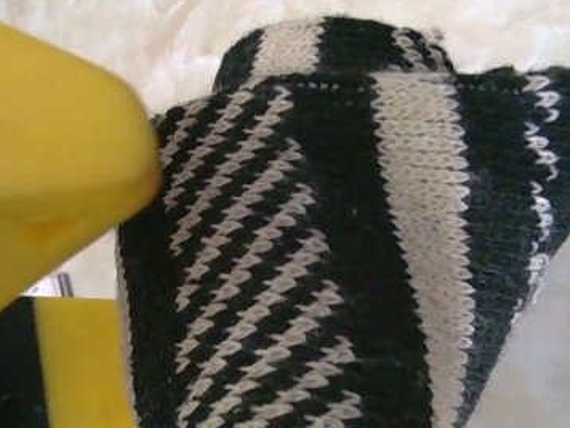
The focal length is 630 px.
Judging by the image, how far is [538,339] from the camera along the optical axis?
187mm

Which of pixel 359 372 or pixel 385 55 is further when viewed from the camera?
pixel 385 55

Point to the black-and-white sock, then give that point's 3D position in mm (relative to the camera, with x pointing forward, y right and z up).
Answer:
(316, 290), at (70, 3, -9)

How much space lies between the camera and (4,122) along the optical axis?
59mm

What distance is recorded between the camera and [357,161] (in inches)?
2.92

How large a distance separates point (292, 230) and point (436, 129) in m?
0.021

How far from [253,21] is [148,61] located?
8.3 centimetres

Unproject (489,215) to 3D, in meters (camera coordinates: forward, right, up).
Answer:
(0.075, 0.024, 0.000)

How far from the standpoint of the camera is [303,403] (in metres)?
0.066

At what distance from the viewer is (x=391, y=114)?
76 millimetres

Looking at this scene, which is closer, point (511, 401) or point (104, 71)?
point (104, 71)

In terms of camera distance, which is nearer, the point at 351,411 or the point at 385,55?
the point at 351,411

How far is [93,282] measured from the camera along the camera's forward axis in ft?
1.204

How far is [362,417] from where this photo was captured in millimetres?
65

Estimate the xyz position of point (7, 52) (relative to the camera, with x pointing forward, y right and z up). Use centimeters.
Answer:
(6.3, -2.7, 1.6)

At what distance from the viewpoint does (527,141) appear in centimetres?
7.7
